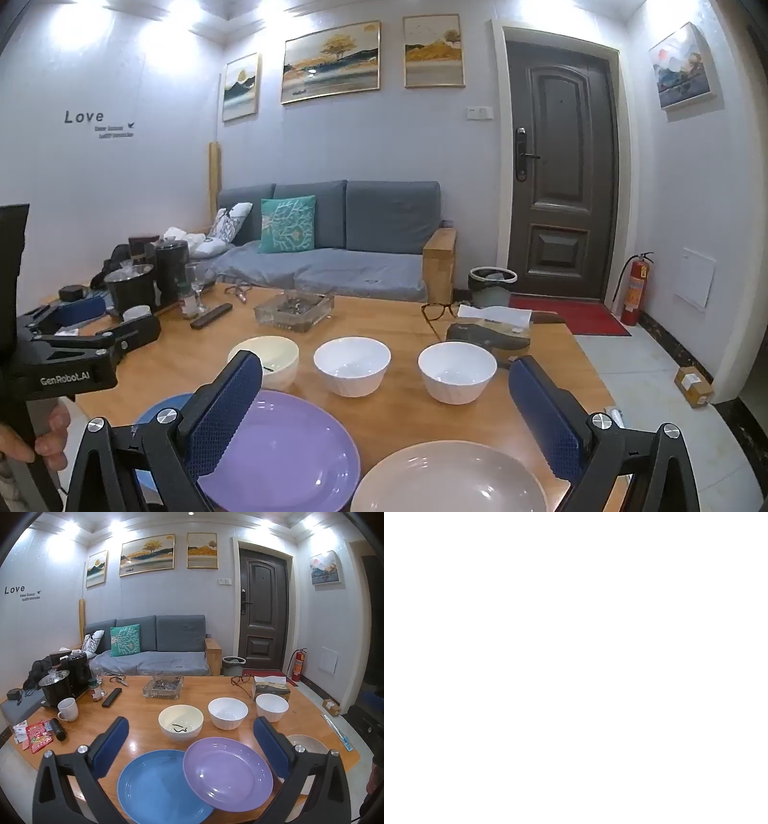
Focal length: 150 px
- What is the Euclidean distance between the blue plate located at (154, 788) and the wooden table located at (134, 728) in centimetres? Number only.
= 21.4
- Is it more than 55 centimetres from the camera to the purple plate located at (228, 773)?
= No.
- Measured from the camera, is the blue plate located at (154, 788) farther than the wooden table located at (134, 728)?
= No.
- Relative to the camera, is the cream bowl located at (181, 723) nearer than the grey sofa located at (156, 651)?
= Yes.
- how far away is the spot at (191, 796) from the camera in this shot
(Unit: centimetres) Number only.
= 21.1
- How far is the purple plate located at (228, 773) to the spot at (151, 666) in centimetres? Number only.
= 116.5
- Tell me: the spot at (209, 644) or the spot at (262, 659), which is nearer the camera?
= spot at (209, 644)
